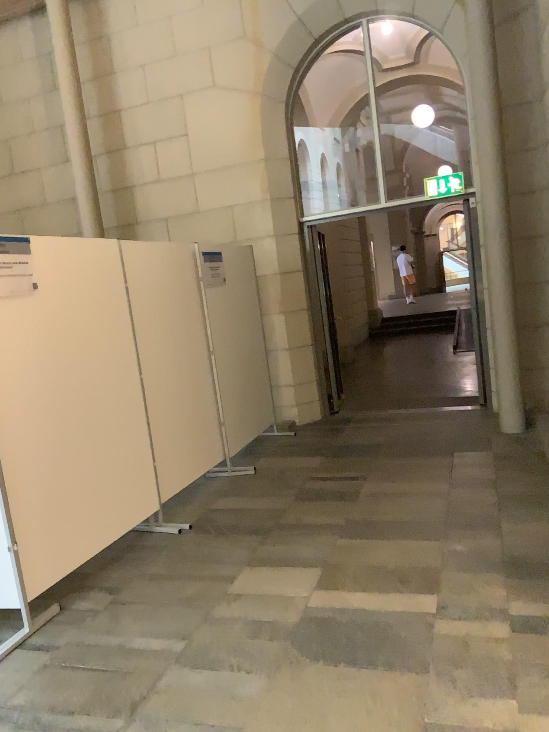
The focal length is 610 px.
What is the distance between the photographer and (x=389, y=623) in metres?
2.64

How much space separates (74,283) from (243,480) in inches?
85.2

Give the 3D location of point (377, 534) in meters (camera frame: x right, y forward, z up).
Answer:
(0.59, 3.55, -1.00)

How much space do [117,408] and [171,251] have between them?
135cm

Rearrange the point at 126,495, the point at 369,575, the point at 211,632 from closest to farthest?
the point at 211,632 → the point at 369,575 → the point at 126,495

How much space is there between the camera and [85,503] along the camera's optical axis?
342cm

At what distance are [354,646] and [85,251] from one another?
8.37 ft

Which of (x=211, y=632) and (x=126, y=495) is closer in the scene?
(x=211, y=632)

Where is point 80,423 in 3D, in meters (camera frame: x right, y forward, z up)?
(-1.09, 3.41, -0.33)

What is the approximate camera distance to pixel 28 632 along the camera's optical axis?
294 cm

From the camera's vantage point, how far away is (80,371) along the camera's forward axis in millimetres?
3436

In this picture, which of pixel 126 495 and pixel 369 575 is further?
pixel 126 495

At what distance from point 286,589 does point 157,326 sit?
203cm

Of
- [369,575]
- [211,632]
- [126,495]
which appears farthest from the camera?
[126,495]

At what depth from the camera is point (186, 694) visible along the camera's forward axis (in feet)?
7.65

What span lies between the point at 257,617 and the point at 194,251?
288 centimetres

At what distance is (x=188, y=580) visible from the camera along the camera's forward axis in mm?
3275

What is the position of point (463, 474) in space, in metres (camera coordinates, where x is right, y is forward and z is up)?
(1.34, 4.36, -0.79)

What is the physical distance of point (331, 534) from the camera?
3.63 metres

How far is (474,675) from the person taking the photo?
224 cm

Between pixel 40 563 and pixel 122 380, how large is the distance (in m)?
1.19

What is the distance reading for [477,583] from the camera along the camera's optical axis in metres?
2.88
